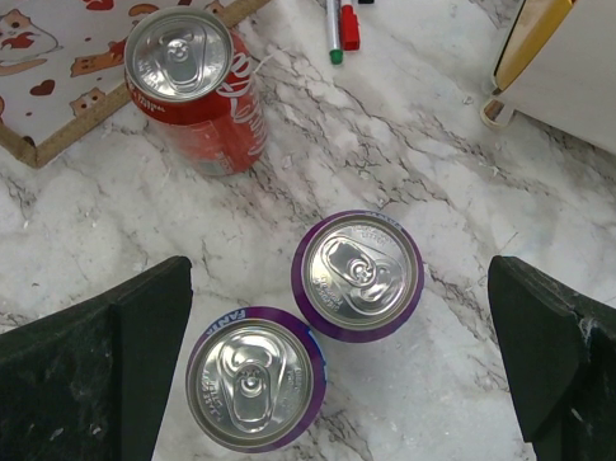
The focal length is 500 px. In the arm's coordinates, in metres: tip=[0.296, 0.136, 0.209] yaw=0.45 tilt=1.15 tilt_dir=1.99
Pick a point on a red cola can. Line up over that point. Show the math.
Red cola can: at (187, 67)
Spot straight below the gripper: (332, 293)
Gap right in the image ~ -0.073 m
Gap up in the image ~ 0.111 m
Image right, in the arm's axes = (cos(yaw), sin(yaw)) = (cos(0.45), sin(0.45)) = (0.900, 0.435)
Image up, in the arm's axes = (-sin(yaw), cos(yaw)) = (-0.435, 0.900)
Move = gap right * image right + gap up * image up = -0.073 * (0.900, 0.435) + 0.111 * (-0.435, 0.900) = (-0.114, 0.068) m
Goal = tip + move = (0.296, 0.136) + (-0.114, 0.068) = (0.182, 0.204) m
Distance to move = sqrt((-0.114)**2 + 0.068**2) = 0.133 m
Lined up before moving (within 0.02 m)? 0.133 >= 0.02, so no
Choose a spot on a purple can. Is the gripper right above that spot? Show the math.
Purple can: at (356, 274)
Spot straight below the gripper: (332, 293)
Gap right in the image ~ 0.011 m
Gap up in the image ~ 0.008 m
Image right, in the arm's axes = (cos(yaw), sin(yaw)) = (cos(0.45), sin(0.45)) = (0.900, 0.435)
Image up, in the arm's axes = (-sin(yaw), cos(yaw)) = (-0.435, 0.900)
Move = gap right * image right + gap up * image up = 0.011 * (0.900, 0.435) + 0.008 * (-0.435, 0.900) = (0.006, 0.012) m
Goal = tip + move = (0.296, 0.136) + (0.006, 0.012) = (0.302, 0.148) m
Distance to move = sqrt(0.006**2 + 0.012**2) = 0.013 m
Lined up (within 0.02 m)? 0.013 < 0.02, so yes
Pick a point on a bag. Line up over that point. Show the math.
Bag: at (46, 17)
Spot straight below the gripper: (332, 293)
Gap right in the image ~ -0.148 m
Gap up in the image ~ 0.142 m
Image right, in the arm's axes = (cos(yaw), sin(yaw)) = (cos(0.45), sin(0.45)) = (0.900, 0.435)
Image up, in the arm's axes = (-sin(yaw), cos(yaw)) = (-0.435, 0.900)
Move = gap right * image right + gap up * image up = -0.148 * (0.900, 0.435) + 0.142 * (-0.435, 0.900) = (-0.195, 0.063) m
Goal = tip + move = (0.296, 0.136) + (-0.195, 0.063) = (0.101, 0.199) m
Distance to move = sqrt((-0.195)**2 + 0.063**2) = 0.205 m
Lined up before moving (within 0.02 m)? 0.205 >= 0.02, so no
